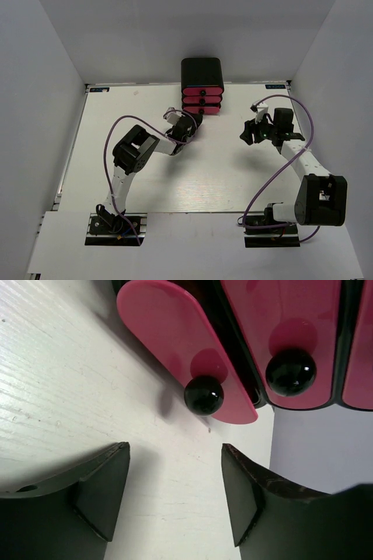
Q: What is the distance between the camera and the bottom pink drawer near (163, 332)? Measure in millimeters. Leave out the unit.
A: 137
